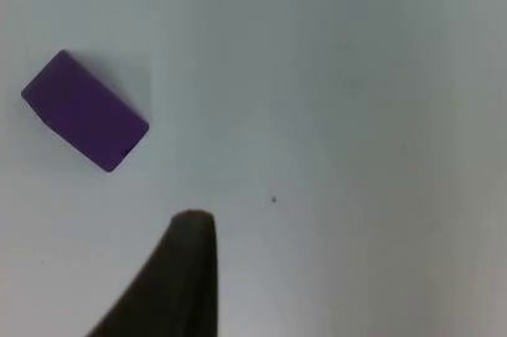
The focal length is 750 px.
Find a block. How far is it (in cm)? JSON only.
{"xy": [77, 107], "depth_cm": 34.9}
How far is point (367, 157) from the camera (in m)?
0.353
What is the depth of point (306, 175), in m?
0.352
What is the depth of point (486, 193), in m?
0.347
